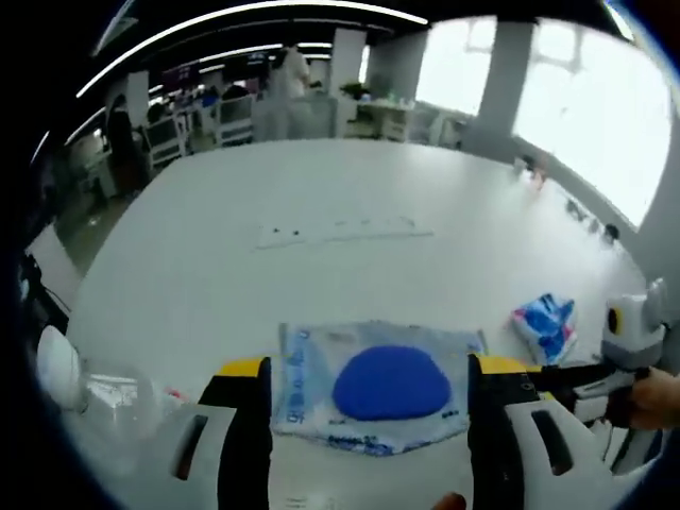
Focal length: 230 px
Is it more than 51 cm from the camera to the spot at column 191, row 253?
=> no
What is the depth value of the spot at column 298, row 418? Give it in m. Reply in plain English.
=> The camera sees the spot at column 298, row 418 at a depth of 0.151 m.
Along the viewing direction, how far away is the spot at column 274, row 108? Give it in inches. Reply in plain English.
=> The camera sees the spot at column 274, row 108 at a depth of 34.2 in.
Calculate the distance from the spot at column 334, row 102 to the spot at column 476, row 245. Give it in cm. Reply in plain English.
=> The spot at column 334, row 102 and the spot at column 476, row 245 are 99.1 cm apart.
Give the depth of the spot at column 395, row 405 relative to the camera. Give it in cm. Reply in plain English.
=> Measured from the camera, the spot at column 395, row 405 is 17.0 cm away.
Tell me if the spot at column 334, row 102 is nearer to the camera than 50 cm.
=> no
